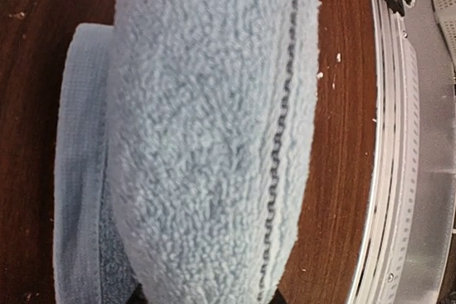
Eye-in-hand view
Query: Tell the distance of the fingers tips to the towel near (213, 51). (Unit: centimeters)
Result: 7.9 cm.
